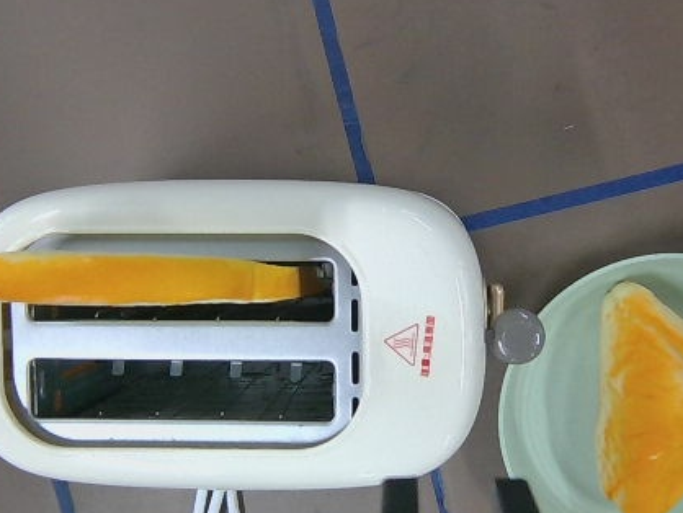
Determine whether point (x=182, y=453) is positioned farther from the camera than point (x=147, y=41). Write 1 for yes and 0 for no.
0
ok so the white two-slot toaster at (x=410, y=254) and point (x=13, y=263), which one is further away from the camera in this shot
The white two-slot toaster at (x=410, y=254)
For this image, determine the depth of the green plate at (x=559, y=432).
46.8cm
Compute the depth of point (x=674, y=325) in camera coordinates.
41.9cm
